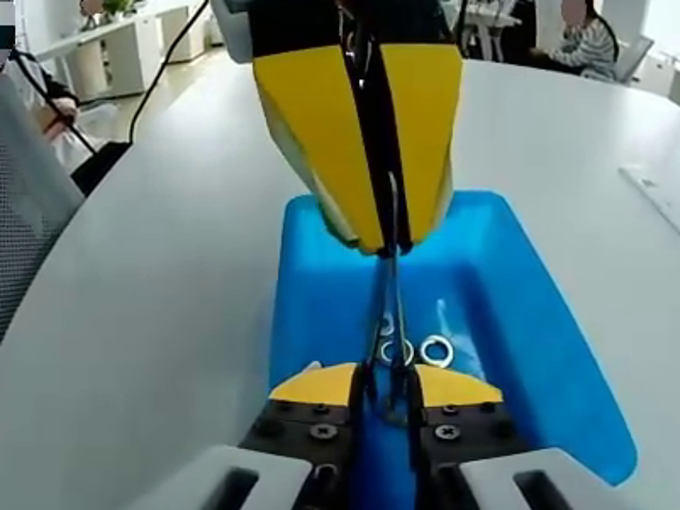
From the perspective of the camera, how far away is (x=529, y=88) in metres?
0.509

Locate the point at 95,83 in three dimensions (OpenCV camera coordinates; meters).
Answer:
(-2.505, -1.543, 2.652)

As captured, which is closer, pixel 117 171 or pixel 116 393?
pixel 116 393

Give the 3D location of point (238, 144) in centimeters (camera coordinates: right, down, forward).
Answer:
(-10.7, -10.9, 34.6)

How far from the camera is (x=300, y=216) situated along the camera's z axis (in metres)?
0.185

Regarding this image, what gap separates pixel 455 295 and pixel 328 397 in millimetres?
130

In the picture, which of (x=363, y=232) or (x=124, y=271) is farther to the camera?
(x=124, y=271)

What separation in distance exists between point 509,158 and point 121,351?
367mm

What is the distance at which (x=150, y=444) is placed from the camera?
13.9cm

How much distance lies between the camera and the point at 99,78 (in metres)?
2.664

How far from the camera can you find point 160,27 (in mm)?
2965

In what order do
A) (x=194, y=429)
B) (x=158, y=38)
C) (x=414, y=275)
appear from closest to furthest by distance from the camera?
(x=194, y=429) < (x=414, y=275) < (x=158, y=38)

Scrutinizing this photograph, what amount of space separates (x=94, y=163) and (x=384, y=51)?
0.878 meters

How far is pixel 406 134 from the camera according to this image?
7.3 centimetres

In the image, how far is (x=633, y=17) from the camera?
2.316 metres

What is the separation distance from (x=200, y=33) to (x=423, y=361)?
457.4 centimetres

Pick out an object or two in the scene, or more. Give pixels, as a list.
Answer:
- thin tweezers (389, 292)

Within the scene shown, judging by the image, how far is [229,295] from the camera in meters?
0.208
